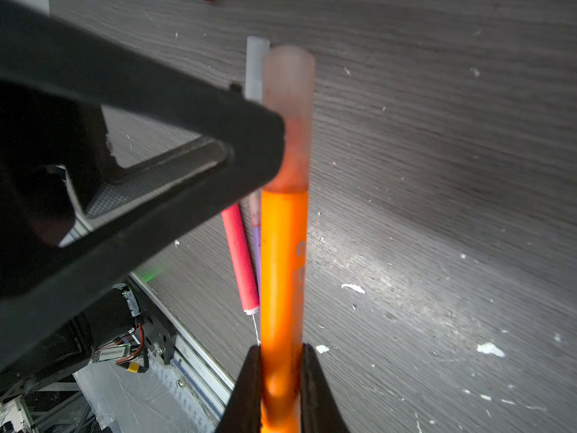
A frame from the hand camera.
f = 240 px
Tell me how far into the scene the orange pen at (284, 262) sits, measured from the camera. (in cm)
About 7.1 cm.
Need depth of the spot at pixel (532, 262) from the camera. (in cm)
I'd estimate 11.7 cm.
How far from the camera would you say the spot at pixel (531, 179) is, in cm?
Close to 11.2 cm.
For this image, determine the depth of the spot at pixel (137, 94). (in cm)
Roughly 4.5 cm from the viewpoint.
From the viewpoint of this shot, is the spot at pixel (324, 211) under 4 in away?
No
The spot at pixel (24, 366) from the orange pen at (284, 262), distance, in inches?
It comes to 13.1 in.
